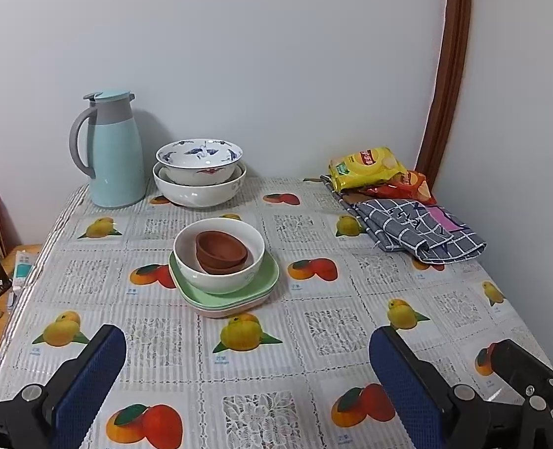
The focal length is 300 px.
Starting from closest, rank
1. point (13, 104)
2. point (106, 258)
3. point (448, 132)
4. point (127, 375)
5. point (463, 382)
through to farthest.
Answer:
1. point (127, 375)
2. point (463, 382)
3. point (106, 258)
4. point (13, 104)
5. point (448, 132)

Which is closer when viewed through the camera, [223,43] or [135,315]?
[135,315]

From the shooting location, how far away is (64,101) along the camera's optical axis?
0.541m

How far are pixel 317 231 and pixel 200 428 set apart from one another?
0.415 meters

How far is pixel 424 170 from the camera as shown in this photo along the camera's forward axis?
2.865 feet

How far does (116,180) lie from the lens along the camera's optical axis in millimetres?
547

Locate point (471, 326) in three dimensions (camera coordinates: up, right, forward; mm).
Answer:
(-164, 335, 416)

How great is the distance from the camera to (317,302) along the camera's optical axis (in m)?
0.434

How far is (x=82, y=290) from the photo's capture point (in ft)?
1.237

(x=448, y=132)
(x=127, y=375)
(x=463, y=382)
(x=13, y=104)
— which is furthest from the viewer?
(x=448, y=132)

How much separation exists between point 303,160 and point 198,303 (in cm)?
52.3

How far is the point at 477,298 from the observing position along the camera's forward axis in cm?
46.9

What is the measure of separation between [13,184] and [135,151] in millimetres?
418

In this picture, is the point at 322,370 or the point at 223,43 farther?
the point at 223,43

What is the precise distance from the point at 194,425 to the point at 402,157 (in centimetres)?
88.0

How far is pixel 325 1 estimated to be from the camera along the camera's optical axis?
578 mm

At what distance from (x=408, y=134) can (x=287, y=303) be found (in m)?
0.684

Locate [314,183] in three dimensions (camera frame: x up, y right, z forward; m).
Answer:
(0.108, 0.099, 0.784)

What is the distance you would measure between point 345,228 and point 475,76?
599mm

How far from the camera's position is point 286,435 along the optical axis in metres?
0.261

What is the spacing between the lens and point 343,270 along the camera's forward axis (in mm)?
498

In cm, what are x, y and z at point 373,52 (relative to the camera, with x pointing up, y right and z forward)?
(44.9, 26.2, 67.5)

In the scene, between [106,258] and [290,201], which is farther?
[290,201]
